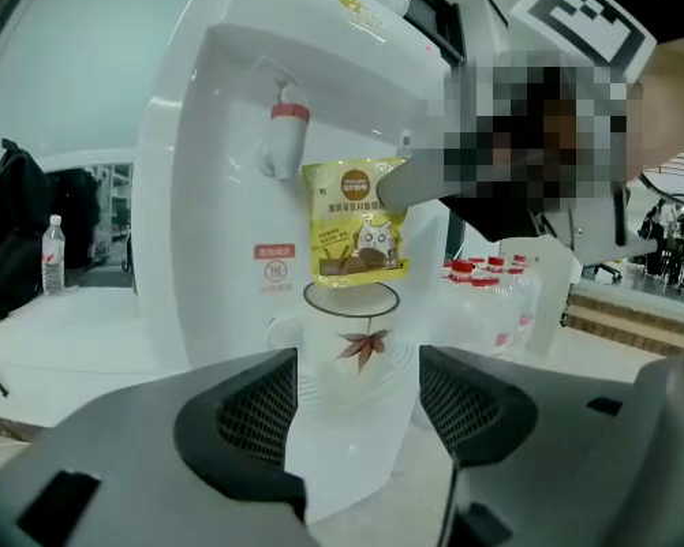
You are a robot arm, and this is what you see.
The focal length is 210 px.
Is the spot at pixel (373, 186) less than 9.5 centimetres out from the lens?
No

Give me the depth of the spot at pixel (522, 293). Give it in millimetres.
674 millimetres

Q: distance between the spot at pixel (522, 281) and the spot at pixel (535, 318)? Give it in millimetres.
347 millimetres

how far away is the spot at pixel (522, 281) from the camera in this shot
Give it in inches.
27.1 inches

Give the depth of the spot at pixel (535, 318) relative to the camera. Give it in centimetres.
81.2 centimetres

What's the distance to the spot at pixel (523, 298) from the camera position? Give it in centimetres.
68.2 centimetres

